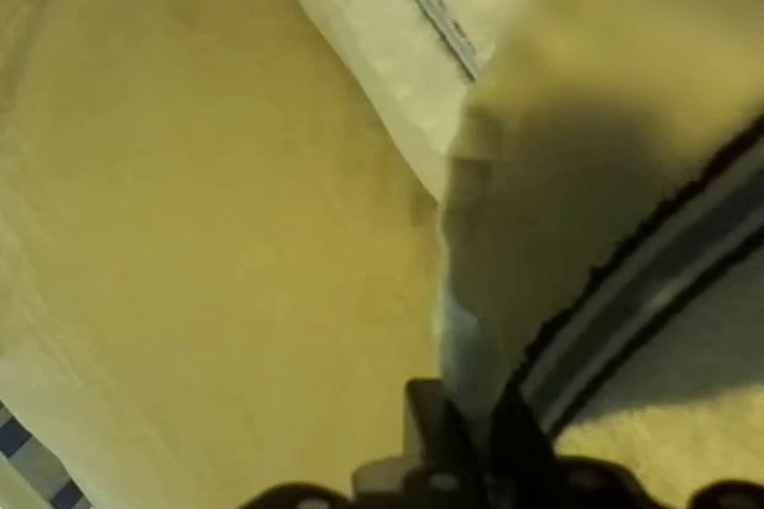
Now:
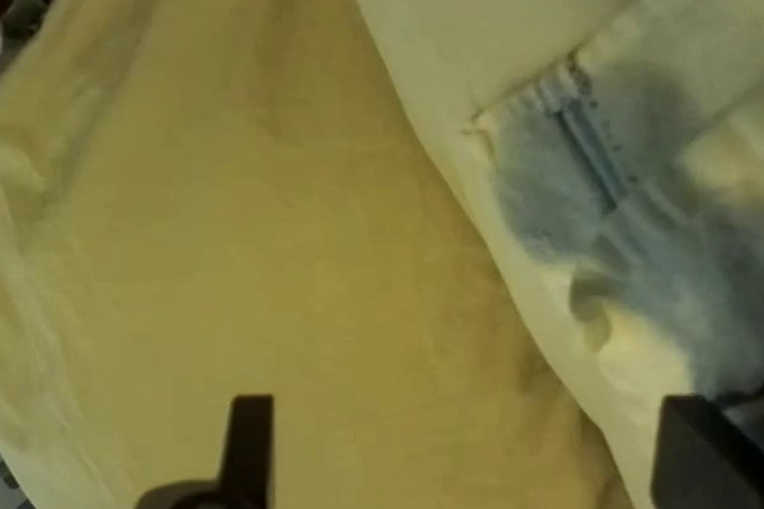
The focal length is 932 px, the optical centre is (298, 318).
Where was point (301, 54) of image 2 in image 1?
out of view
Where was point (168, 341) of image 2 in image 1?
[115, 224]
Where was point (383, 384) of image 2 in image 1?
[299, 234]
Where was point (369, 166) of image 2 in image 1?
[267, 40]
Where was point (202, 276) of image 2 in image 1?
[138, 160]
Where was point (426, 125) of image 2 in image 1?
out of view
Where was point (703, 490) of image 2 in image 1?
on the gripper
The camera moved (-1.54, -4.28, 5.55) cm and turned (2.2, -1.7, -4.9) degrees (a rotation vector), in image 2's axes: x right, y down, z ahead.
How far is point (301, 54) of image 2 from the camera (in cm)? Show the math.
Match in image 1: out of view, so can't triangulate
Depth ≈ 31.0 cm
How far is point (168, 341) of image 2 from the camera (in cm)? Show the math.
Match in image 1: (115, 224)
Lens distortion: small
Corrected for the turn = (115, 224) rotated by (-2.2, 1.7, 4.9) degrees = (151, 246)
Shift in y = 246 - 341 = -95 px
Pixels from centre = 246 - 318 = -72 px
Depth = (focal length · move down - pixels from centre · move ahead) / shift = (932 · (-4.28) - (-72) · 5.55) / (-95) = (-3988.96 - (-399.6)) / (-95) = -3589.36 / (-95) = 37.8 cm
